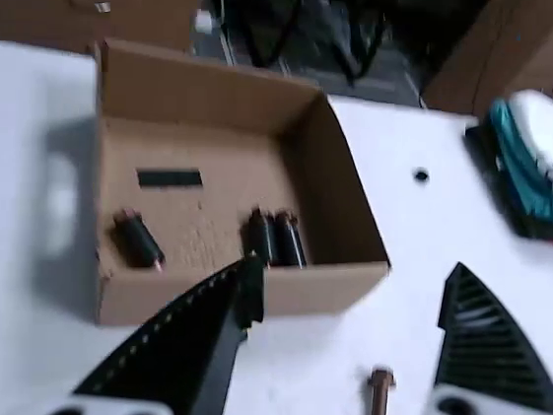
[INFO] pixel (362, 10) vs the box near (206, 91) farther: pixel (362, 10)
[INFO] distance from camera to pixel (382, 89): 74.5 inches
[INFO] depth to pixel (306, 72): 68.4 inches
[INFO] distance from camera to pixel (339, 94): 68.4 inches
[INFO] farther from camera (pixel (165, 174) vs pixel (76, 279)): pixel (165, 174)
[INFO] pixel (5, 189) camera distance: 12.2 inches
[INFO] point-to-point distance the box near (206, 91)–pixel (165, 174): 3.1 inches
